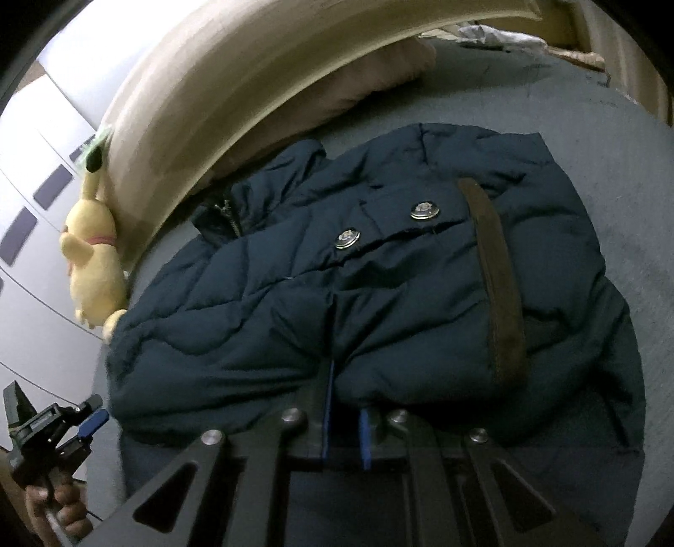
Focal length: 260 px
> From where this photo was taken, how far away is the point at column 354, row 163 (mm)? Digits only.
190
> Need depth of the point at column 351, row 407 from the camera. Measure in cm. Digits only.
9.4
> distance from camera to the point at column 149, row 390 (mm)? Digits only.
122
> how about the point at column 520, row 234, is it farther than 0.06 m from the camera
Yep.
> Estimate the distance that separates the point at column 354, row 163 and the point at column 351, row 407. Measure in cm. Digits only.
17.9
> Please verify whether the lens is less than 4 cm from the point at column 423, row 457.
Nope.
